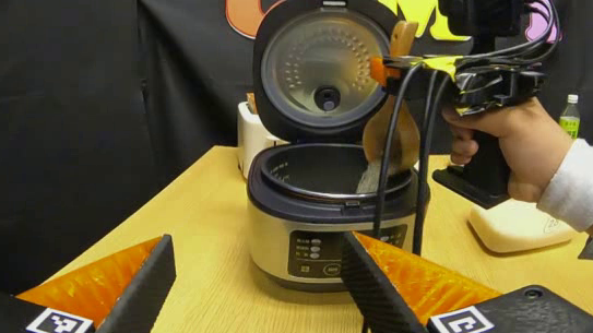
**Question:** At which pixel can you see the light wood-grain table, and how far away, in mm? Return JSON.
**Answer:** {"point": [238, 328], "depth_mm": 356}

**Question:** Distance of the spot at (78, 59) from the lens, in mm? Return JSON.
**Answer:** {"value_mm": 750}

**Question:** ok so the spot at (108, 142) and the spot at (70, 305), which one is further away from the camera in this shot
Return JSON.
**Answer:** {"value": "spot at (108, 142)"}

